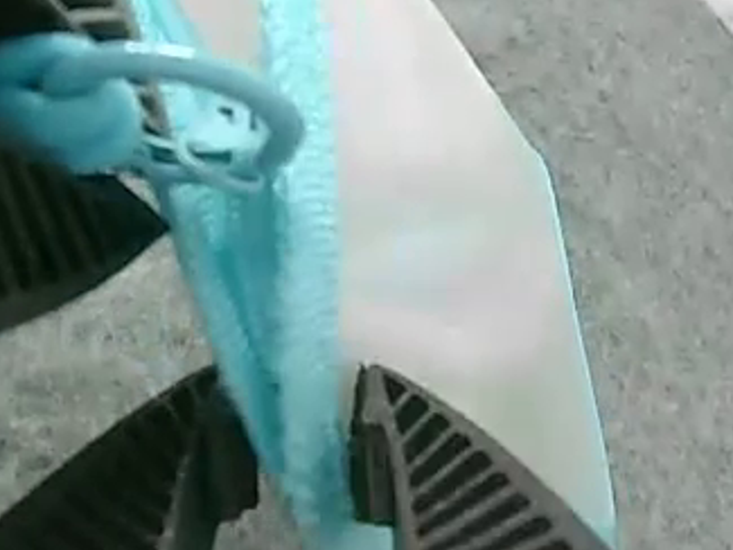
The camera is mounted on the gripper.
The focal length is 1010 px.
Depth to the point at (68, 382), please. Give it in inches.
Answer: 9.3
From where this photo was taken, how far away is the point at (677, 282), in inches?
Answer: 13.6
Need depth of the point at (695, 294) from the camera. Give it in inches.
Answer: 13.6
